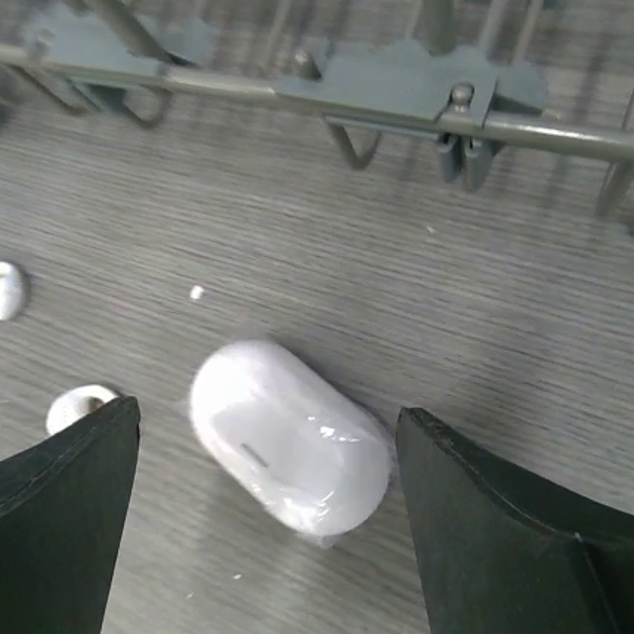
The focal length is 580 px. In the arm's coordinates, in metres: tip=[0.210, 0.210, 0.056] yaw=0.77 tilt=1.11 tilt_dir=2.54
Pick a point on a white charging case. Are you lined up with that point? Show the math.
White charging case: at (291, 439)
Spot straight below the gripper: (281, 427)
Offset right in the picture ~ 0.003 m
Offset up in the picture ~ -0.004 m
Picture right, in the arm's axes = (cos(yaw), sin(yaw)) = (cos(0.77), sin(0.77)) = (0.718, 0.696)
Picture up, in the arm's axes = (-sin(yaw), cos(yaw)) = (-0.696, 0.718)
Move = offset right * picture right + offset up * picture up = 0.003 * (0.718, 0.696) + (-0.004) * (-0.696, 0.718) = (0.005, -0.001) m
Goal = tip + move = (0.210, 0.210) + (0.005, -0.001) = (0.215, 0.209) m
Length of the move = sqrt(0.005**2 + (-0.001)**2) = 0.005 m
Lined up (within 0.02 m)? 0.005 < 0.02, so yes
